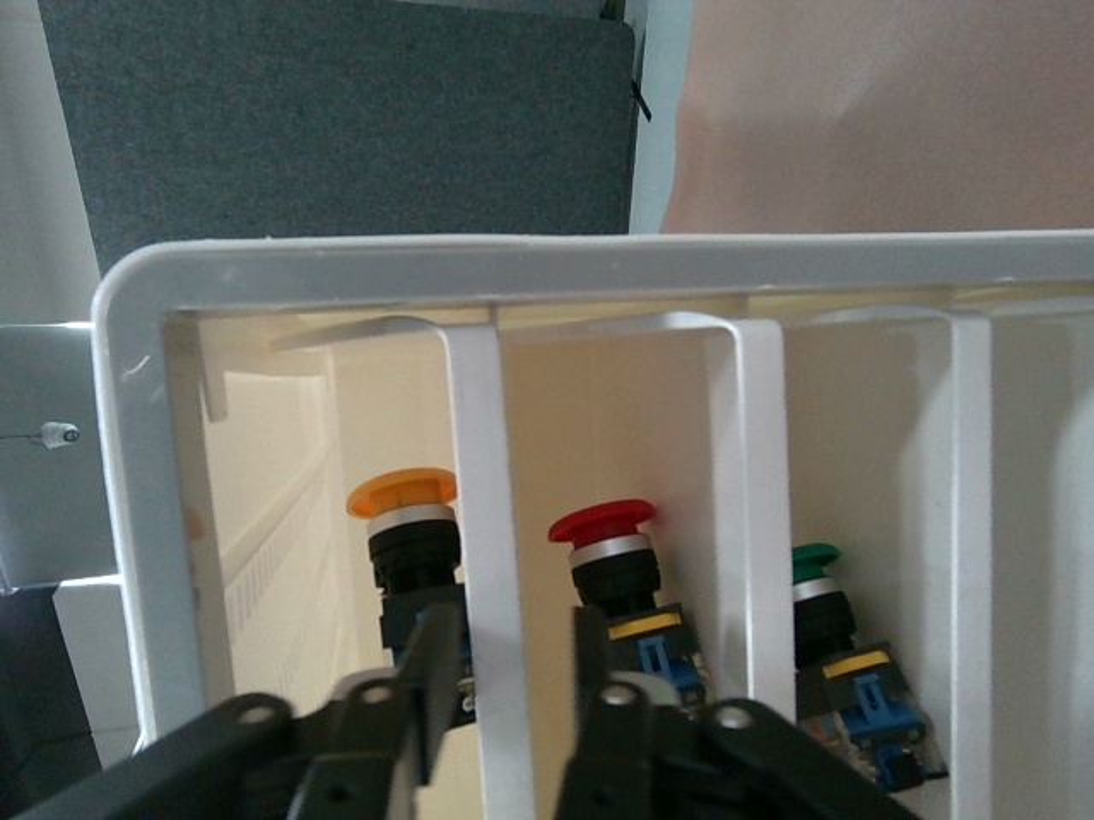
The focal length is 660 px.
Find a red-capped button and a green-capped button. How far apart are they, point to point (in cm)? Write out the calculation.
Red-capped button: at (602, 521), depth ≈ 22.0 cm
Green-capped button: at (816, 556), depth ≈ 23.2 cm
Gap in the image plane ≈ 7.7 cm
Depth gap = 23.2 - 22.0 = 1.2 cm
Straight-line distance = sqrt(gap in the image plane^2 + depth gap^2) = sqrt(7.7^2 + 1.2^2) = 7.8 cm
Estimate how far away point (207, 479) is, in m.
0.137
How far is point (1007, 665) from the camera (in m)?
0.240
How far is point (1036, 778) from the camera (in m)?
0.235
